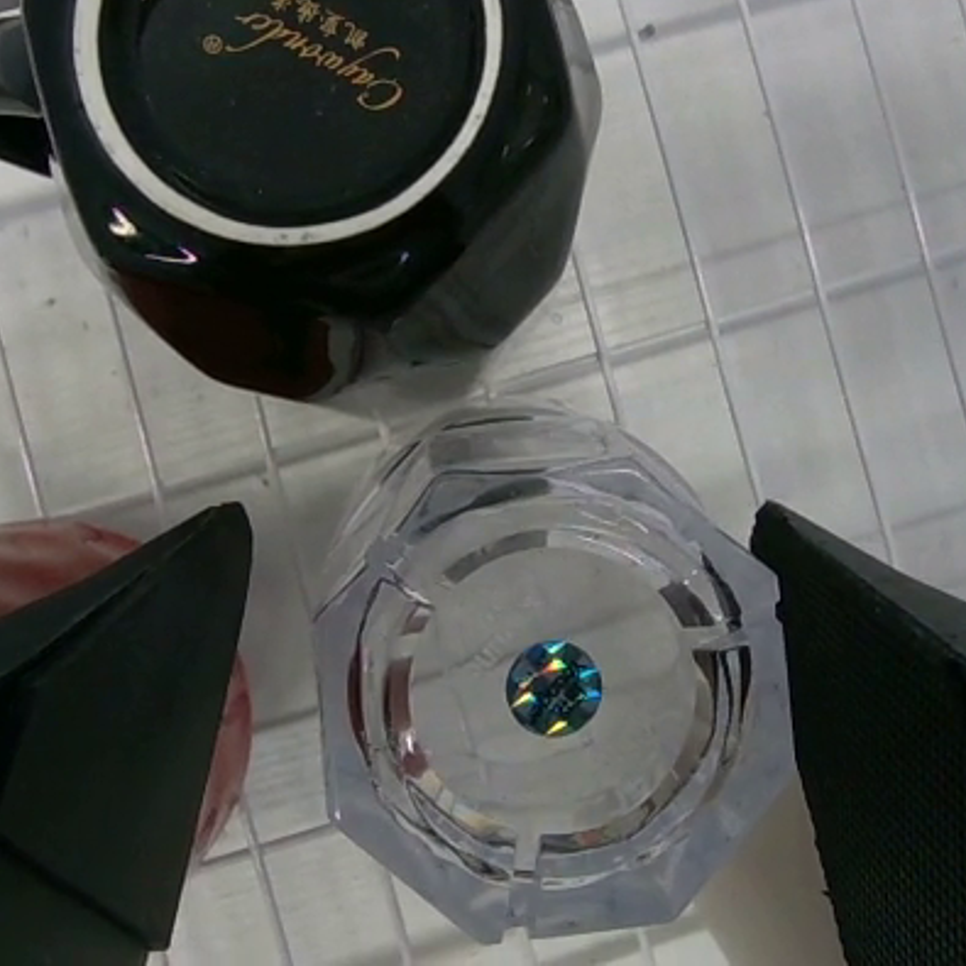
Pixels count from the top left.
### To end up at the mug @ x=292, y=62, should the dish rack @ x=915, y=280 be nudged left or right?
left

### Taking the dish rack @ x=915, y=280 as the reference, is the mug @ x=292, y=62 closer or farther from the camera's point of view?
closer

